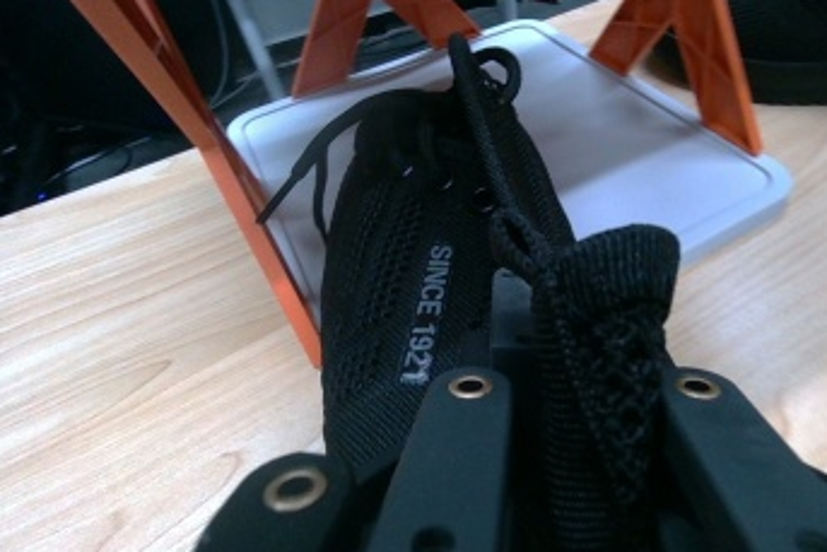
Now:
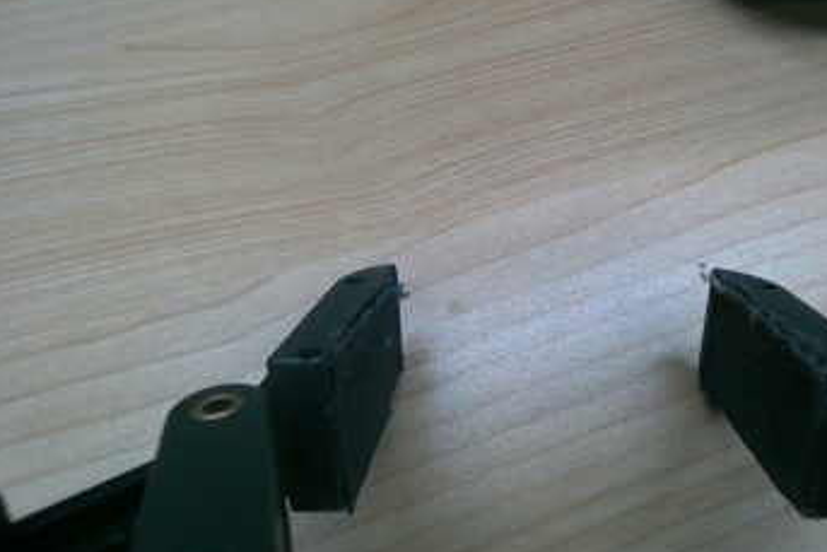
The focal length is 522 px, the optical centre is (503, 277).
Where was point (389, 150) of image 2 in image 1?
out of view
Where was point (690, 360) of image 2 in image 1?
out of view
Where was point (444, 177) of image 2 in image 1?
out of view
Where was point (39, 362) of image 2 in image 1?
out of view
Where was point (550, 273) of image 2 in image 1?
out of view
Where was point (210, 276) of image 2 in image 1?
out of view
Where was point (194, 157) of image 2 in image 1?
out of view
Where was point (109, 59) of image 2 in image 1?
out of view
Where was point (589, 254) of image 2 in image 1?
out of view
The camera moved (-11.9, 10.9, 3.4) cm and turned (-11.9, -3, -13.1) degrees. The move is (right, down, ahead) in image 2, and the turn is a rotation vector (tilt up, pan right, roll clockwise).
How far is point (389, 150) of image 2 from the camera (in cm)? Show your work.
In image 1: out of view, so can't triangulate
Depth ~ 13.7 cm
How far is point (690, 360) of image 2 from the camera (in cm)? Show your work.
In image 1: out of view, so can't triangulate
Depth ~ 10.9 cm
